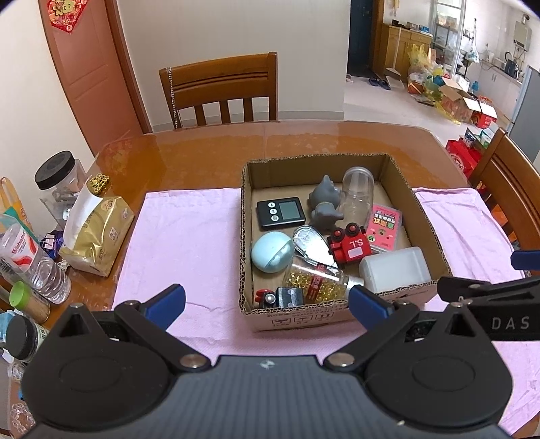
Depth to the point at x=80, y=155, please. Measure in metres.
~1.154 m.

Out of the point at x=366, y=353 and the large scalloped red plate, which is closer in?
Not in this picture.

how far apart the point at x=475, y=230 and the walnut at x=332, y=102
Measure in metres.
Walnut not found.

